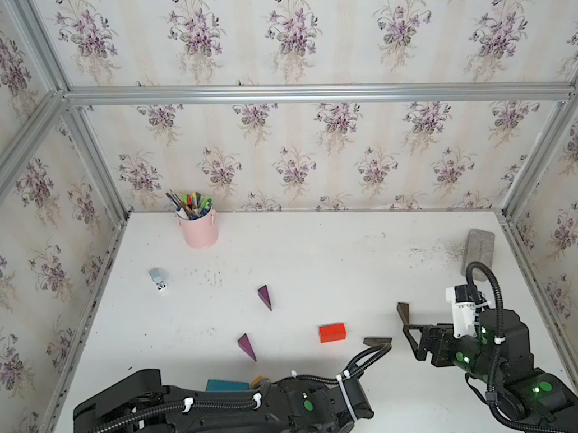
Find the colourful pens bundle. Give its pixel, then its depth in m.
(194, 205), 1.082 m
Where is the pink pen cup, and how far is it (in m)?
(199, 232), 1.082 m
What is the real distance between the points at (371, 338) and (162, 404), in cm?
58.1
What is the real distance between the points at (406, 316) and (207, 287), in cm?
50.3
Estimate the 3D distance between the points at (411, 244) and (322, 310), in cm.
34.1
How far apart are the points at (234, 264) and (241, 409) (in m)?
0.623
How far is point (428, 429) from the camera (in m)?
0.837
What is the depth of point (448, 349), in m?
0.704
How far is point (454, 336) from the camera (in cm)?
70.3
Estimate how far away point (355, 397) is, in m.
0.614
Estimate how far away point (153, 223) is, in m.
1.200
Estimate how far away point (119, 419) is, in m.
0.404
